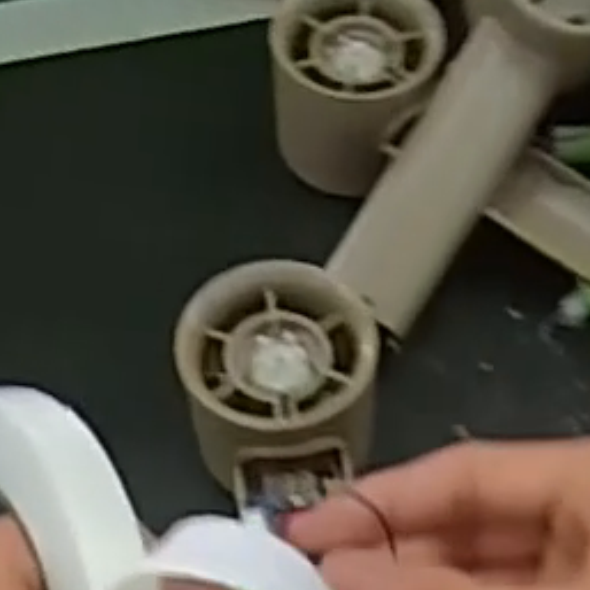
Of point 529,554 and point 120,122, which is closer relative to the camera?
point 529,554

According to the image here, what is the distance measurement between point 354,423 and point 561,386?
0.076 metres

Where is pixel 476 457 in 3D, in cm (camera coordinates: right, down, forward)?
(4.5, 4.0, 31.6)

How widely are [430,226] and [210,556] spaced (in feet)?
0.592

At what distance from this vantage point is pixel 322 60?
1.465 ft

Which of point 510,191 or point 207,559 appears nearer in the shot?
point 207,559

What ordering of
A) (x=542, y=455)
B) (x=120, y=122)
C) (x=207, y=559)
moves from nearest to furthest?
(x=207, y=559) < (x=542, y=455) < (x=120, y=122)

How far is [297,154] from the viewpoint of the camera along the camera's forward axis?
472 millimetres

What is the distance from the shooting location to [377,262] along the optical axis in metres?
0.417

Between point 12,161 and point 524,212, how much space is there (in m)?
0.199

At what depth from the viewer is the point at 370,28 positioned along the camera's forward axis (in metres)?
0.453

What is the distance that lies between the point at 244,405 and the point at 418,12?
159 millimetres

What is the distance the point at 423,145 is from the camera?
0.425 metres

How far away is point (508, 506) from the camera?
1.037 feet

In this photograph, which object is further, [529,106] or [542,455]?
[529,106]

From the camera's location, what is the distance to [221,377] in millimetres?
375

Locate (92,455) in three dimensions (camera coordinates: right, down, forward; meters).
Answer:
(-0.046, 0.037, 0.293)

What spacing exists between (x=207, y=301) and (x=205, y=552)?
0.123 metres

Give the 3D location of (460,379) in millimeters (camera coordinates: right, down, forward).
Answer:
(55, 28, 429)

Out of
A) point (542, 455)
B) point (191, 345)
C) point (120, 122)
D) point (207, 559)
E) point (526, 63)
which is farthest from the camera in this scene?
point (120, 122)

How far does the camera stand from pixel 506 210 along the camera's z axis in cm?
44.6

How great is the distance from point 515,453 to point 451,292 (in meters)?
0.145

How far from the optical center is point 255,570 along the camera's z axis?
10.68 inches
